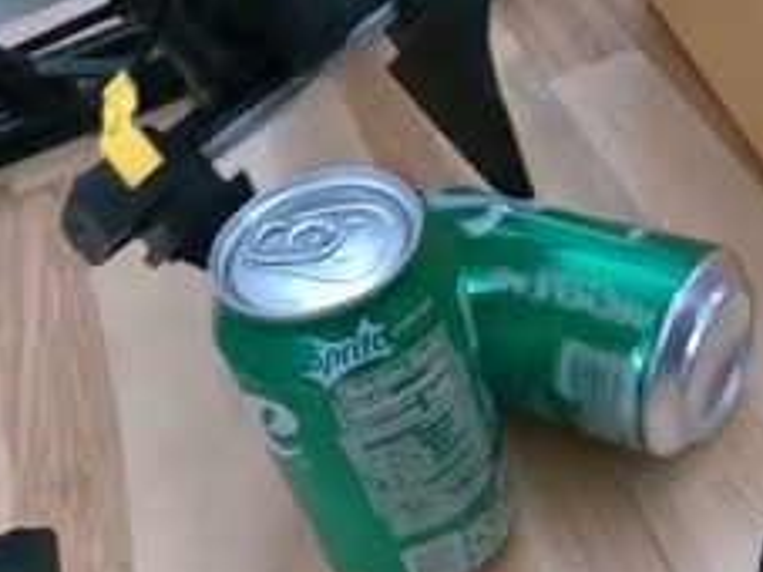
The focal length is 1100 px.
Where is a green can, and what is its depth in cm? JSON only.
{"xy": [341, 324], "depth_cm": 26.0}
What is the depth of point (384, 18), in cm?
36.3
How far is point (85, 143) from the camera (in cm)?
59.1
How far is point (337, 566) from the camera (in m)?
0.335
